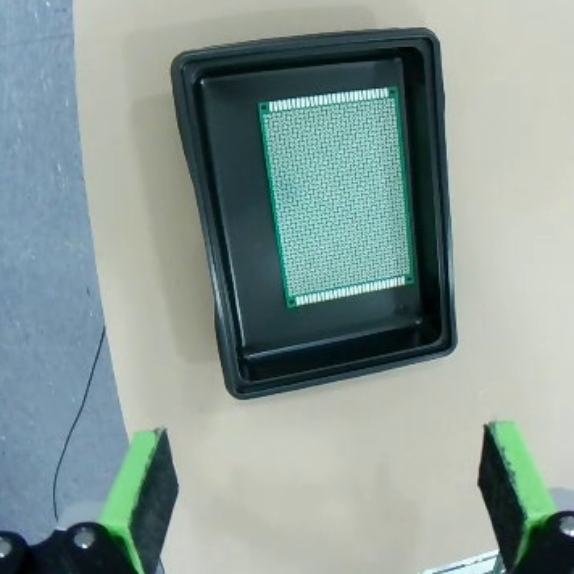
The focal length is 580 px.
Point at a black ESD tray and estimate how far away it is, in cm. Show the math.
Location: (279, 347)
Opposite edges: (203, 226), (447, 193)
Span in pixels = √((447 - 203)² + (226 - 193)²) = 246 px
Physical span ≈ 13.2 cm
Distance = focal length · physical span / span in pixels = 580 · 13.2 / 246 = 31.1 cm
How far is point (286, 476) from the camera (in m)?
0.375
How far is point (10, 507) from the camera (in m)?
1.268
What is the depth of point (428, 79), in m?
0.295
